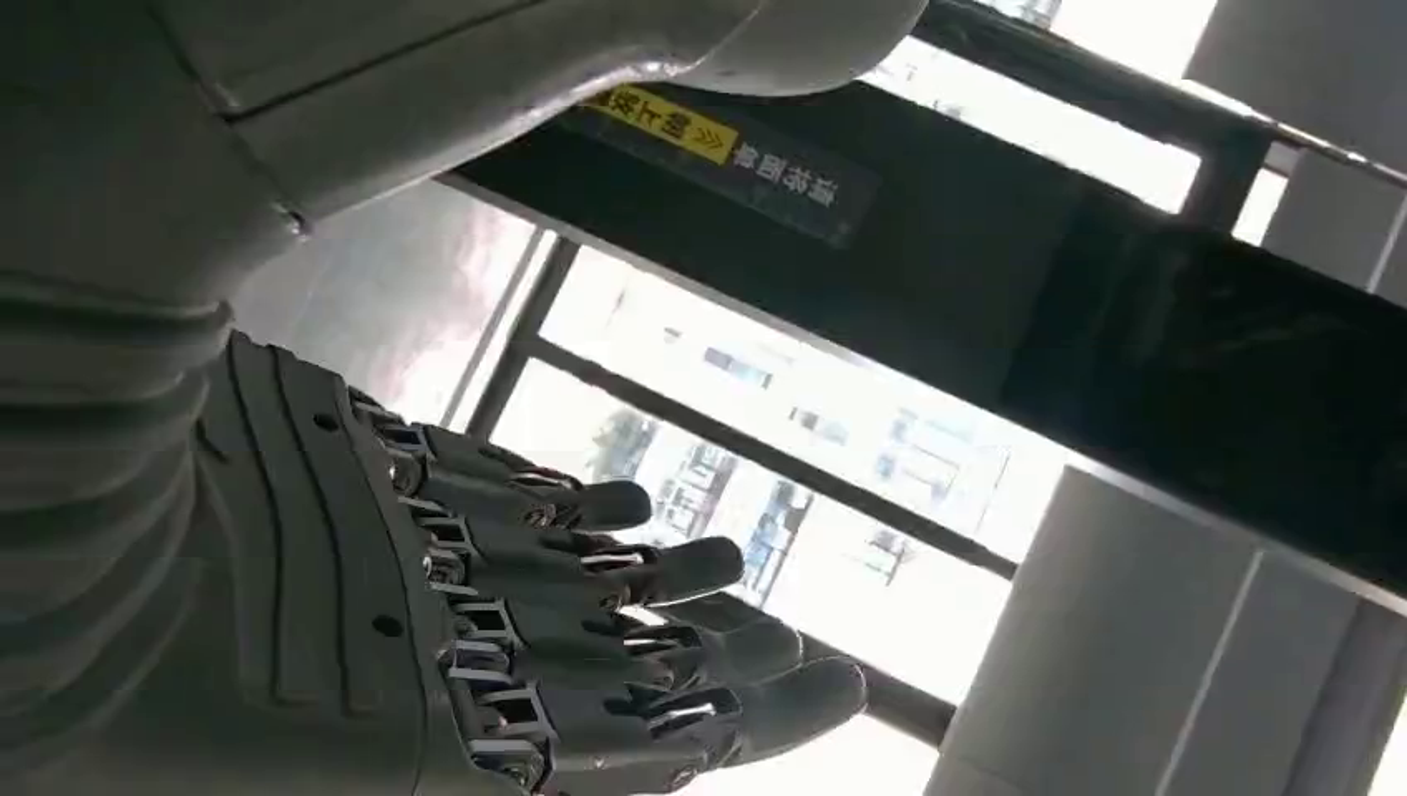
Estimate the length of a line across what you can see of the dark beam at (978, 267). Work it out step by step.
Actual size ≈ 14.0 cm
Endpoints: (929, 383), (1029, 152)
Apparent size = √((1029 − 929)² + (383 − 152)²) = 252 px
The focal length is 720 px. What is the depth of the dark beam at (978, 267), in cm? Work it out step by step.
Depth = focal length × actual size / apparent size = 720 × 14.0 / 252 = 40.0 cm
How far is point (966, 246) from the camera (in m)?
0.391
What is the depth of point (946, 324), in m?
0.390
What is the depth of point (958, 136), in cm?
39.8
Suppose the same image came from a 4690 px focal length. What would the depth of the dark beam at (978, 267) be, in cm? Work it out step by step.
Depth = focal length × actual size / apparent size = 4690 × 14.0 / 252 = 260.6 cm
